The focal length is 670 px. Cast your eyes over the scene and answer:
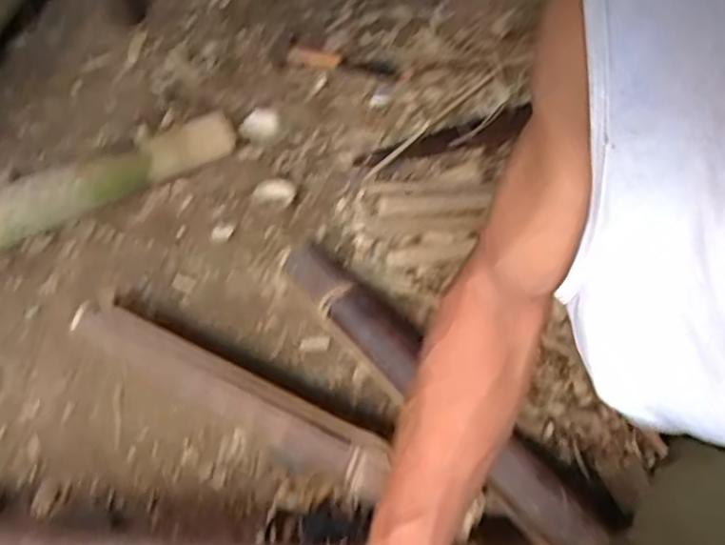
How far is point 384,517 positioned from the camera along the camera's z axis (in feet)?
1.384

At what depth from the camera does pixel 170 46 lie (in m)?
1.203

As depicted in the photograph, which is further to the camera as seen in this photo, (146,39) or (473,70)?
(146,39)

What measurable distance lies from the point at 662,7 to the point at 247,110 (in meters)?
0.892

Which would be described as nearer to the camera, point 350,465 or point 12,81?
point 350,465

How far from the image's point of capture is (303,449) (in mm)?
625

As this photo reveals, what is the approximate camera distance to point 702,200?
0.274 metres

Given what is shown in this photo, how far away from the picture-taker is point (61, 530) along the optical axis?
1.825 feet

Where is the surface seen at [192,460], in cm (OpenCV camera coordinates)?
(-16.9, 18.7, 66.4)

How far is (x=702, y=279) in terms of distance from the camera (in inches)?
11.40

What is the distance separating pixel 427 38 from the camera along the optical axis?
117.1 centimetres

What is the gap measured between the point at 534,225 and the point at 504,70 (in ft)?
2.415

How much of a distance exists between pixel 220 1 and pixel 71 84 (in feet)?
1.093

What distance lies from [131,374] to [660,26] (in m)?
0.607

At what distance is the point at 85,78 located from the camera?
1126 mm

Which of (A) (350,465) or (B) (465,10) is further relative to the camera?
(B) (465,10)

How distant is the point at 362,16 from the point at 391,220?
0.555 m

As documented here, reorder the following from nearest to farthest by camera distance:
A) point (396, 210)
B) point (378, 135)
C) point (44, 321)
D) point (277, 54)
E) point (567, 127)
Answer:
1. point (567, 127)
2. point (44, 321)
3. point (396, 210)
4. point (378, 135)
5. point (277, 54)

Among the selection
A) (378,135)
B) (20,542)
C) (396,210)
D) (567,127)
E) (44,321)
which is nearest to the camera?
(567,127)

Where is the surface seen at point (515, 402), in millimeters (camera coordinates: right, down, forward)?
(101, 86, 441)

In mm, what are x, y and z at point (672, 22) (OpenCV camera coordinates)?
(112, -91, 242)

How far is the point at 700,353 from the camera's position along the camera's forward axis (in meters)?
0.314

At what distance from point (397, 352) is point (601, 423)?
0.720 ft
